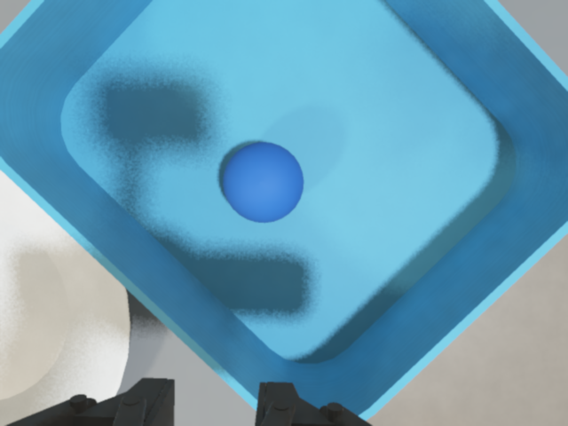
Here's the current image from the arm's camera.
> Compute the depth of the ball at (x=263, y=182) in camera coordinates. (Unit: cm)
21 centimeters.
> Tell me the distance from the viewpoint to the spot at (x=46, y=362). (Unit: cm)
26 centimeters.
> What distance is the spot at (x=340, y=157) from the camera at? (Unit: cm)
25 centimeters.
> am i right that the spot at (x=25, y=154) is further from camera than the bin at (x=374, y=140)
No.
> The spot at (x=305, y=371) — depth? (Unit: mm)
249 millimeters.
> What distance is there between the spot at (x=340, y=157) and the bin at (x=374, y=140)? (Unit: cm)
2 centimeters.
